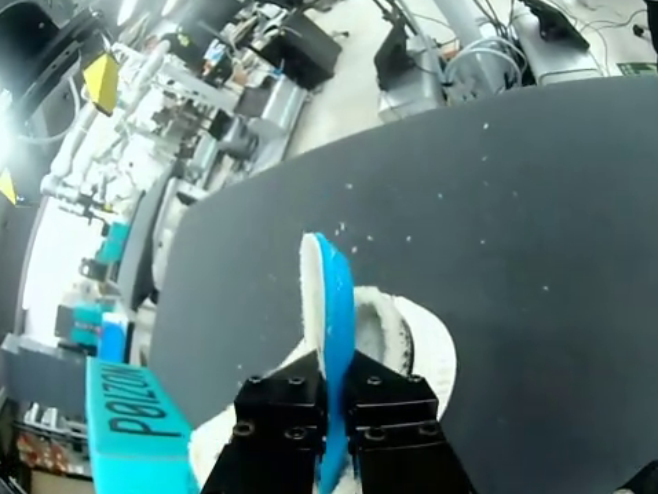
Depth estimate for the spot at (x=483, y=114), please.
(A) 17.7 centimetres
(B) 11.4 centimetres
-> (A) 17.7 centimetres
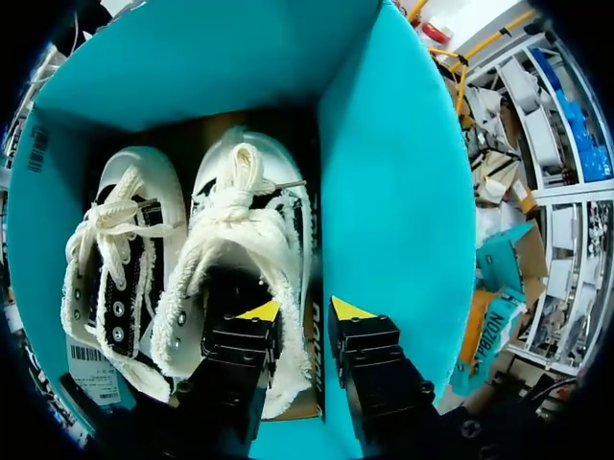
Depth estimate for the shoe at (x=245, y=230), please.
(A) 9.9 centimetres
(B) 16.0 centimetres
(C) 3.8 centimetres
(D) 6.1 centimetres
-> (A) 9.9 centimetres
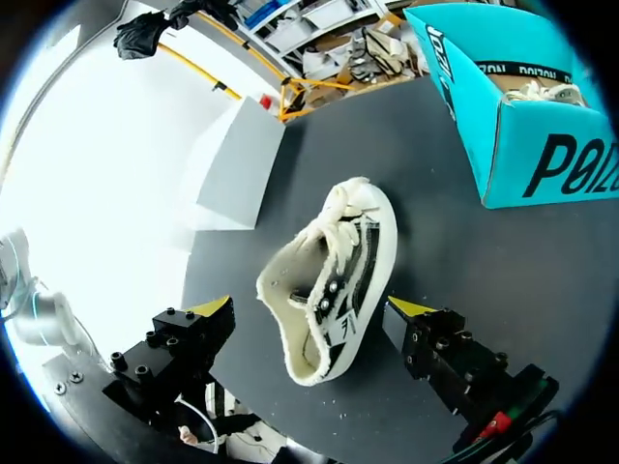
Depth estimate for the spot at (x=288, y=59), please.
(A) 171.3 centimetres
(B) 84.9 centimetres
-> (A) 171.3 centimetres
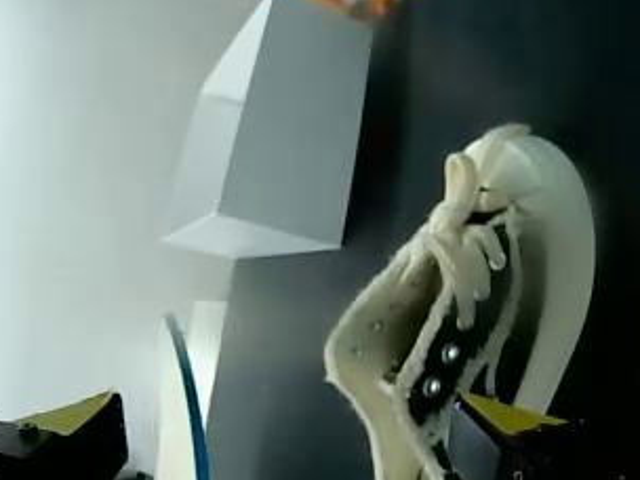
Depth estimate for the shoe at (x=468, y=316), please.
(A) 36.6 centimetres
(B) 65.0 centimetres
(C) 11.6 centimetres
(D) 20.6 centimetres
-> (D) 20.6 centimetres
